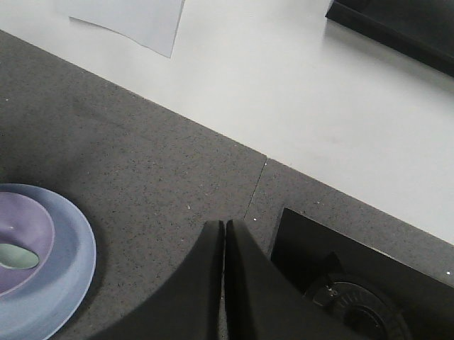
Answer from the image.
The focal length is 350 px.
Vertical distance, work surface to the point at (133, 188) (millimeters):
0
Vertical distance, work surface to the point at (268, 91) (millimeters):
137
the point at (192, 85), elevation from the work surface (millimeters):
78
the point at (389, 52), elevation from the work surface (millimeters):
278
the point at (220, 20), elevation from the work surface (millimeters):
216
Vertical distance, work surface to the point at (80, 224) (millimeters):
26
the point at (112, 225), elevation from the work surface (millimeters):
0
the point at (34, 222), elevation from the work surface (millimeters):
27
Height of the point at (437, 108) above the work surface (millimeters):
233
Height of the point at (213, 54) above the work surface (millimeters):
157
